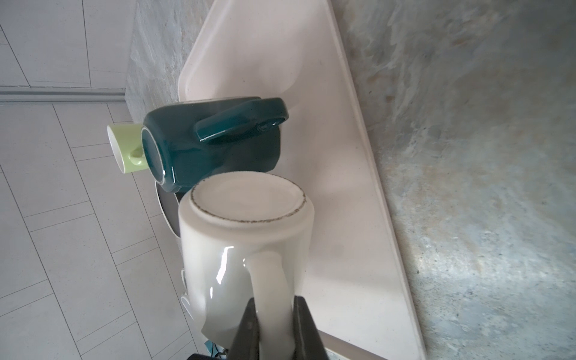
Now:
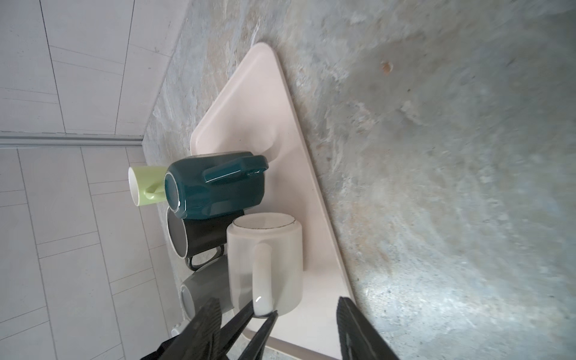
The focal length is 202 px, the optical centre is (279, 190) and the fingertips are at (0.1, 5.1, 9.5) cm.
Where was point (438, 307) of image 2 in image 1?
[562, 325]
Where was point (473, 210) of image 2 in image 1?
out of view
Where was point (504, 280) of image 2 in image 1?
out of view
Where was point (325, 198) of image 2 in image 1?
[378, 160]
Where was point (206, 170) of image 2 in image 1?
[199, 122]
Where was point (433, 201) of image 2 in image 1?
out of view
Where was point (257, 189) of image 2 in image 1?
[272, 150]
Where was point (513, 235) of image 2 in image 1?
out of view
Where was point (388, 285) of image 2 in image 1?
[470, 284]
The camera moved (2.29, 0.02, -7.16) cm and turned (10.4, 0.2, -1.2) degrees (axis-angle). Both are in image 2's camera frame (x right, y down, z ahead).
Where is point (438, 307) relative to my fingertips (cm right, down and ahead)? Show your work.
Match in image 1: (562, 325)
Lens distortion: small
Corrected for the turn = (562, 325) rotated by (-10.4, -0.2, 1.2) degrees = (602, 393)
Parallax in x = 602 - 438 = 164 px
Pixels from centre = 602 - 279 = 323 px
Depth = (focal length * move right - pixels from centre * move ahead) / parallax = (202 * 2.29 - 323 * (-7.16)) / 164 = (462.58 - (-2312.68)) / 164 = 2775.26 / 164 = 16.9 cm
Right of the camera ≈ 13.4 cm
Down from the camera ≈ 9.1 cm
Offset = (right, down, depth) - fingertips = (13.4, 9.1, 16.9) - (0.1, 5.1, 9.5) = (13.3, 4.0, 7.4) cm
Would the fingertips close on that exact spot? no
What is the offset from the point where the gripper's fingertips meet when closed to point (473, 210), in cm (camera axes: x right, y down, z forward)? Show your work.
Match in image 1: out of view, so can't triangulate
Depth ≈ 14.6 cm
Right of the camera ≈ 14.1 cm
Down from the camera ≈ 1.3 cm
Offset = (right, down, depth) - fingertips = (14.1, 1.3, 14.6) - (0.1, 5.1, 9.5) = (14.0, -3.8, 5.1) cm
Would the fingertips close on that exact spot? no
